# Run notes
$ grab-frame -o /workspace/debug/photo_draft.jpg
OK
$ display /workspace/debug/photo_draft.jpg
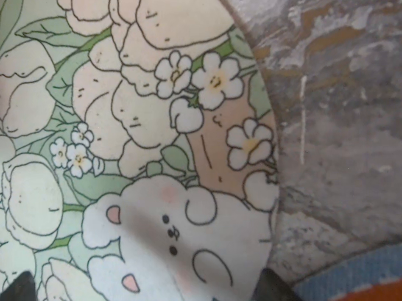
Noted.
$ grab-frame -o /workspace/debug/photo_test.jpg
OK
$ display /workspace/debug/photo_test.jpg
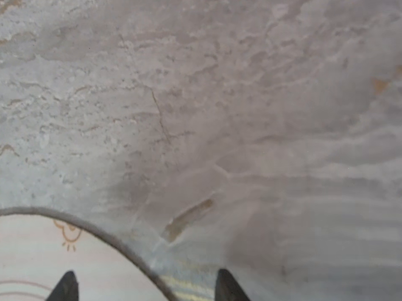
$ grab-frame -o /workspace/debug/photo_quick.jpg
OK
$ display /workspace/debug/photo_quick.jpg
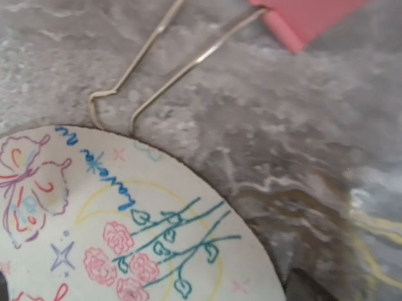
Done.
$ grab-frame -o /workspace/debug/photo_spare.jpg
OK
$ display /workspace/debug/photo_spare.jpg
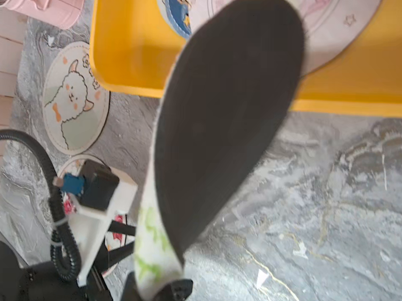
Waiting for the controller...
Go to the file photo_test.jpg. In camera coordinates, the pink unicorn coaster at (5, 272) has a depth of 5 in.
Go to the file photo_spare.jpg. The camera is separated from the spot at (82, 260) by 9 in.
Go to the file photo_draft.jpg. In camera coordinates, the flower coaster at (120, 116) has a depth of 5 in.
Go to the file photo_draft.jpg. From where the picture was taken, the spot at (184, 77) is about 4 in away.
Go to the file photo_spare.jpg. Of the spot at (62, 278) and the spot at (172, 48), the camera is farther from the spot at (172, 48).
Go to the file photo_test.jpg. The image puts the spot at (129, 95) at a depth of 4 in.
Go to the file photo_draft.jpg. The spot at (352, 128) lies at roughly 4 in from the camera.
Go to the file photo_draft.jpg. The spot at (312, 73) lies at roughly 4 in from the camera.
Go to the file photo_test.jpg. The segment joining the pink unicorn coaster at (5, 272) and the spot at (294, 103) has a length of 6 in.
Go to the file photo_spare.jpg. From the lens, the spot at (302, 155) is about 11 in away.
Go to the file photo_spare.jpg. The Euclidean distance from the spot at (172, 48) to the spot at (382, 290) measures 12 in.
